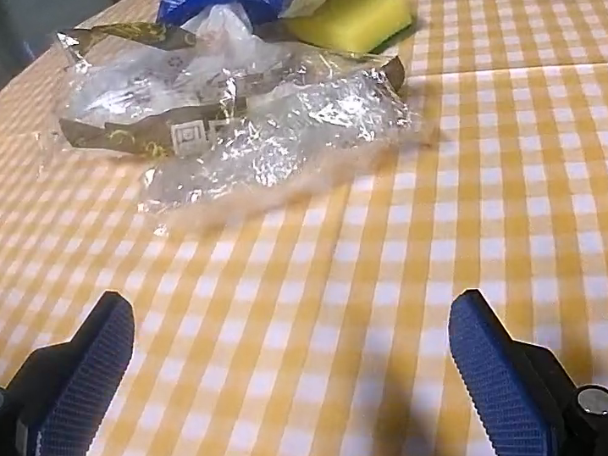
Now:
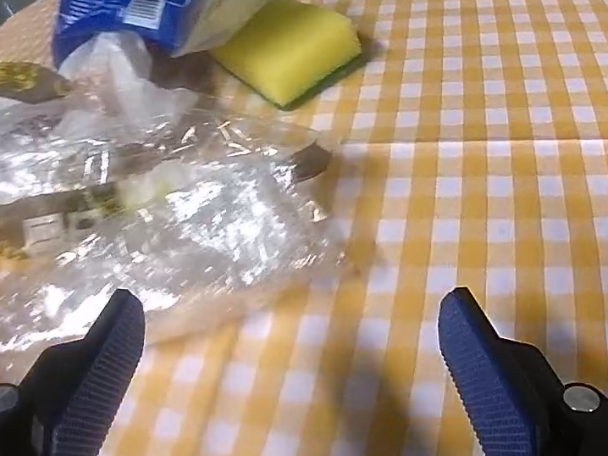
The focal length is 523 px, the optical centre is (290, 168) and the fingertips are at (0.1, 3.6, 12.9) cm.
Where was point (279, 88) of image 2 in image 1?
[354, 45]
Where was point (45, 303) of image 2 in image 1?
[196, 184]
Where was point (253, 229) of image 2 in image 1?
[359, 107]
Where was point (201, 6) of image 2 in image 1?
out of view
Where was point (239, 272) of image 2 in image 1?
[352, 135]
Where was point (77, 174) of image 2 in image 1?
[213, 93]
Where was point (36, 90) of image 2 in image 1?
[168, 41]
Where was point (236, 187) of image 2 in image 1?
[343, 87]
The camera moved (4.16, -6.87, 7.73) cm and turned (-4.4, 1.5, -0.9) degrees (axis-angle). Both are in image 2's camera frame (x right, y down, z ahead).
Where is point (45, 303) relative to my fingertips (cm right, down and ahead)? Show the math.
In image 1: (196, 184)
Lens distortion: too large to triangulate
Depth ~ 17.6 cm
Right of the camera ~ -9.2 cm
Down from the camera ~ 5.1 cm
From the fingertips = (right, down, depth) - fingertips = (-9.2, 5.1, 17.6) - (0.1, 3.6, 12.9) = (-9.3, 1.5, 4.7) cm
Would closing now pinch that exact spot? no
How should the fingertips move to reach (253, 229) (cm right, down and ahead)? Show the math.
In image 1: (359, 107)
Lens distortion: small
With the camera's turn undone = (359, 107) rotated by (4.4, -1.5, 0.9) degrees = (347, 67)
Shift in y = 67 - 229 = -162 px
Pixels from centre = 67 - 168 = -101 px
Depth = (focal length * move down - pixels from centre * move ahead) / shift = (523 * (-6.87) - (-101) * 7.73) / (-162) = (-3593.01 - (-780.73)) / (-162) = -2812.28 / (-162) = 17.4 cm
Right of the camera = (x - centre x) * depth / focal length = (253 - 290) * 17.4 / 523 = -1.2 cm
Down from the camera = (y - centre y) * depth / focal length = (229 - 168) * 17.4 / 523 = 2.0 cm
From the fingertips = (right, down, depth) - fingertips = (-1.2, 2.0, 17.4) - (0.1, 3.6, 12.9) = (-1.3, -1.6, 4.5) cm
Would closing now pinch that exact spot? no
